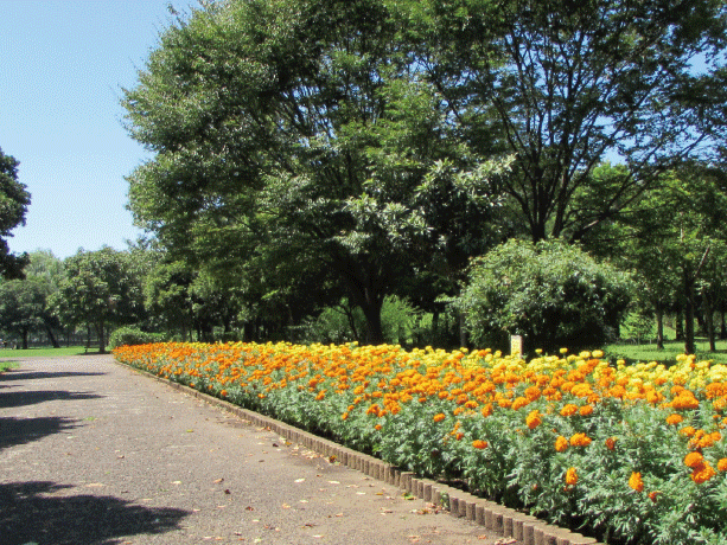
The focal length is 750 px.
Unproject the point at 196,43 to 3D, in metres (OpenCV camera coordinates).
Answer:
(-5.01, -6.89, 22.83)

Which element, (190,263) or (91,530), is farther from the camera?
(190,263)

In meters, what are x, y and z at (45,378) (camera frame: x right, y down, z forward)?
(-10.52, 3.52, 25.40)

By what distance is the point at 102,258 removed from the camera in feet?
203

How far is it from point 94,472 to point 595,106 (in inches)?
622

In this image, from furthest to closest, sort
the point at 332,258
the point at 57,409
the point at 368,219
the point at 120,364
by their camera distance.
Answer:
the point at 120,364 → the point at 332,258 → the point at 368,219 → the point at 57,409

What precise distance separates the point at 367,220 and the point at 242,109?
6.26 metres

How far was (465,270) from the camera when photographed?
16843 millimetres

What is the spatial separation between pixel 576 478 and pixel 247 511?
2641 millimetres

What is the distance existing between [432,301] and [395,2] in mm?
15358

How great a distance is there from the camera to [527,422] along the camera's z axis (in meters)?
4.77

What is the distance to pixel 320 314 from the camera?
37.2 m

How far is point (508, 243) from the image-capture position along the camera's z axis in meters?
15.1

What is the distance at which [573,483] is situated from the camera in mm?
4240

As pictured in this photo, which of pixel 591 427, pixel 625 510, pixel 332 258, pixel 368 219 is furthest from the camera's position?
pixel 332 258

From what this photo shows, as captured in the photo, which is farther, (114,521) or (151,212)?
(151,212)

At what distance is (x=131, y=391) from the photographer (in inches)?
717

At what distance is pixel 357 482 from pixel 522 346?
7139mm

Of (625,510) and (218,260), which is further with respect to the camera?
(218,260)

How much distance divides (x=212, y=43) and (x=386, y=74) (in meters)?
5.34

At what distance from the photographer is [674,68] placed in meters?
19.3

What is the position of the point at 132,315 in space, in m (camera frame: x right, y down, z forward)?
(-18.93, 3.55, 62.57)

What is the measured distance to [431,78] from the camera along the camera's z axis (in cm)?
2022
